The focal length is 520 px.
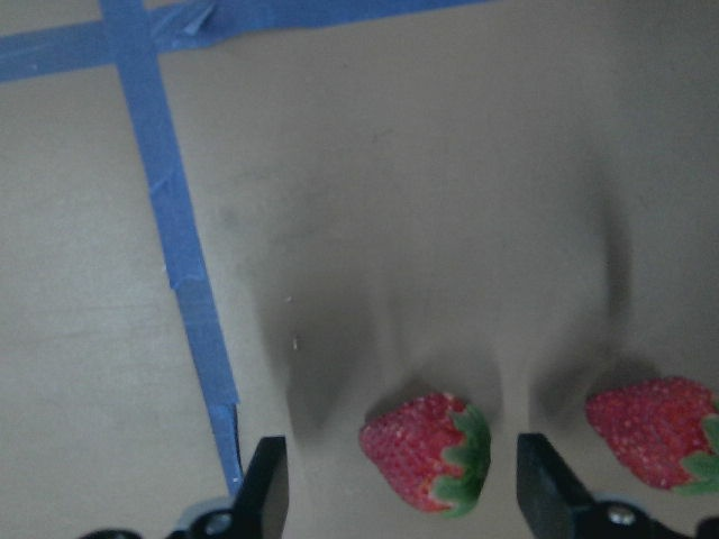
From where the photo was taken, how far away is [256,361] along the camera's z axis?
152 millimetres

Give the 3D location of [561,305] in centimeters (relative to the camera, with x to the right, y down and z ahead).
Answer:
(5.8, 1.0, 15.2)

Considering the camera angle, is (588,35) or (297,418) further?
(297,418)

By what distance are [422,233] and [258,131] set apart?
5.1cm

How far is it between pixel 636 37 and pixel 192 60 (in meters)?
0.110

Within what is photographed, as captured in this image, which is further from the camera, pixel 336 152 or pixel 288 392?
pixel 288 392

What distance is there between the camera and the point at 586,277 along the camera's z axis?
0.149 m

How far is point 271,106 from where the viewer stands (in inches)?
5.16

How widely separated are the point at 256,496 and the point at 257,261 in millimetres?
60

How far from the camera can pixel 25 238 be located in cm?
13.8

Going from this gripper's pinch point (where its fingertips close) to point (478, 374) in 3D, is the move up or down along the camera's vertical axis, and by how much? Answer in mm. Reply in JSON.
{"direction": "up", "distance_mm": 27}

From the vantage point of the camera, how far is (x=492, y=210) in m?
0.142

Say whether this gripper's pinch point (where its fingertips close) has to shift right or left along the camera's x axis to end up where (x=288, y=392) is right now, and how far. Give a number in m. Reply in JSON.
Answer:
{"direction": "left", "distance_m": 0.034}

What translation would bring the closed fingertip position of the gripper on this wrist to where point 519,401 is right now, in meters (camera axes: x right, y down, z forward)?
(0.037, -0.017, 0.001)

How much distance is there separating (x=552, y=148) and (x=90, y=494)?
0.172 m

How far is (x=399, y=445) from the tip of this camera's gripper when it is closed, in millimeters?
24

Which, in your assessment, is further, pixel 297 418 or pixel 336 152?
pixel 297 418

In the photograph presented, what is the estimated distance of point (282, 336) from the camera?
0.150 metres

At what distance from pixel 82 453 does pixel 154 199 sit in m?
0.084

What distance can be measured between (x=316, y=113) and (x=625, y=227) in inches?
3.55

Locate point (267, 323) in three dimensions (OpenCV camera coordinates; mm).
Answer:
(-27, 15, 149)

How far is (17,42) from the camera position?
12.4 centimetres

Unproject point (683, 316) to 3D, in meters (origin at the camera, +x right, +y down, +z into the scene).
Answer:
(0.096, 0.013, 0.155)

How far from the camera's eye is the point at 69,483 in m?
0.162

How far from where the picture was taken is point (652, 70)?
13.3 centimetres
